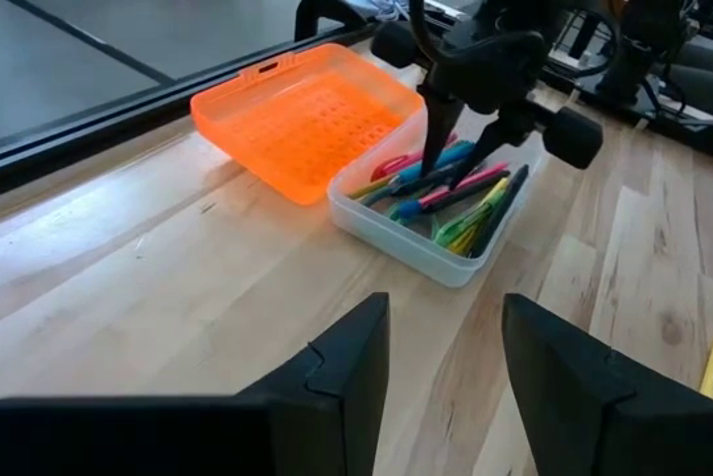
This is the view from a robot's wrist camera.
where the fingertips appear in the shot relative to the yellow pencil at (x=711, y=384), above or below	Above.
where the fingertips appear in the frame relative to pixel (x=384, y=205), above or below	Below.
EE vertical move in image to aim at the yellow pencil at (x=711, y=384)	Down.
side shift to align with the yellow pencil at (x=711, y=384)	20.8 centimeters right.
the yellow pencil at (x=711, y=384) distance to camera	31.1 centimeters.
